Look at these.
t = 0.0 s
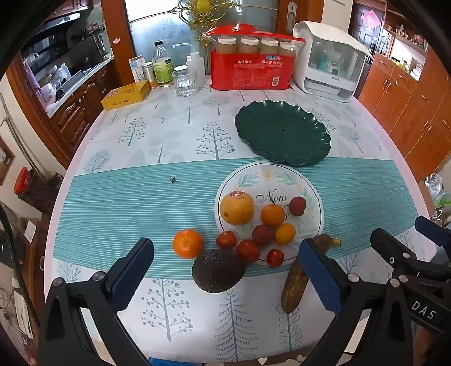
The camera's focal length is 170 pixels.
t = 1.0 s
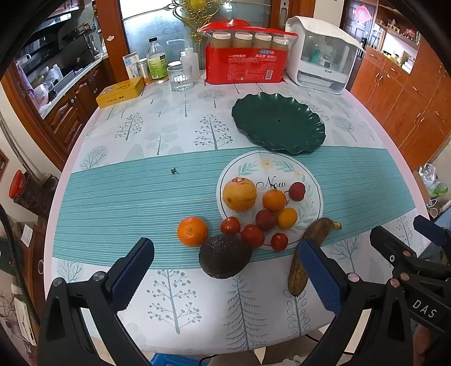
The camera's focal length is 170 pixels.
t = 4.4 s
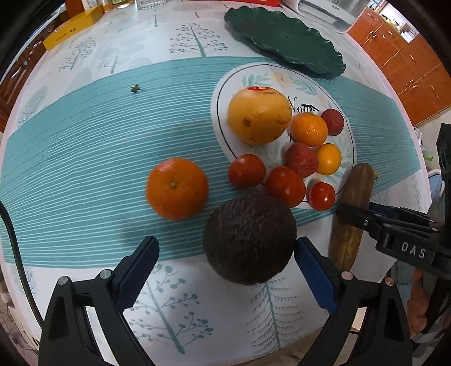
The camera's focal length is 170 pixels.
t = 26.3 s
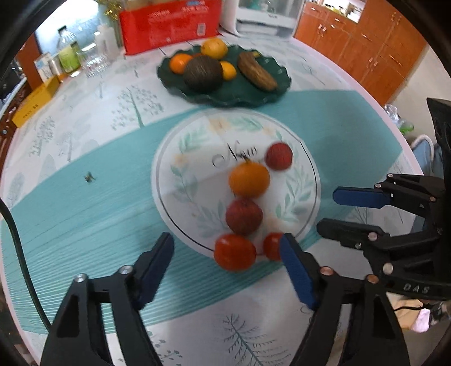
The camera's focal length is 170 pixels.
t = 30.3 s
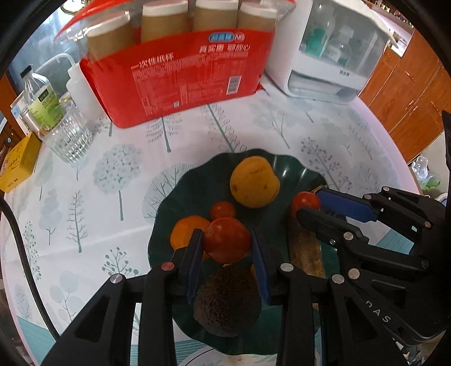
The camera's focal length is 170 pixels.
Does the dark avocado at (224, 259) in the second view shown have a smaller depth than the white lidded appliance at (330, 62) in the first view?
yep
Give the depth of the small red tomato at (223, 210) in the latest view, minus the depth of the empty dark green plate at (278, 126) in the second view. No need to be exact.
-21 cm
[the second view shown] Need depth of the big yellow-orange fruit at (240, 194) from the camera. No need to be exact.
25 cm
